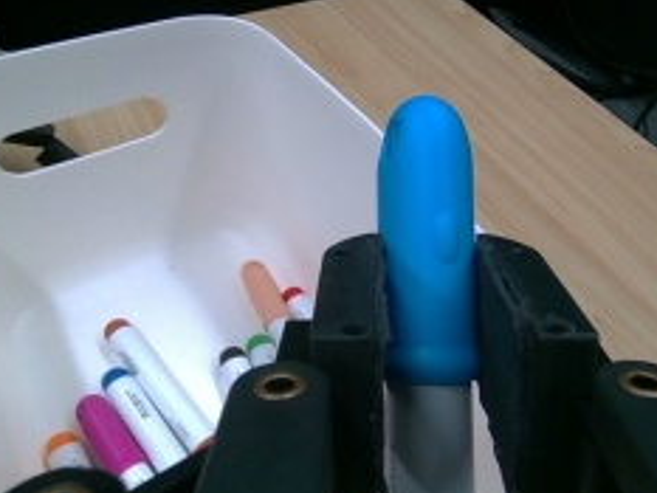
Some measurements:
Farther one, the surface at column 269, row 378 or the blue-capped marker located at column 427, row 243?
blue-capped marker located at column 427, row 243

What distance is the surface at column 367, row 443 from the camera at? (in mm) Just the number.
77

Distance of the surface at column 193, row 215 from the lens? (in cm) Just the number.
37.1

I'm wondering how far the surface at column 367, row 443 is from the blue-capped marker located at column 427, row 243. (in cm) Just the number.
3.8

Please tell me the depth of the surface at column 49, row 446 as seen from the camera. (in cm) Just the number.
29.1

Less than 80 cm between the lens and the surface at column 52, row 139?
Yes.

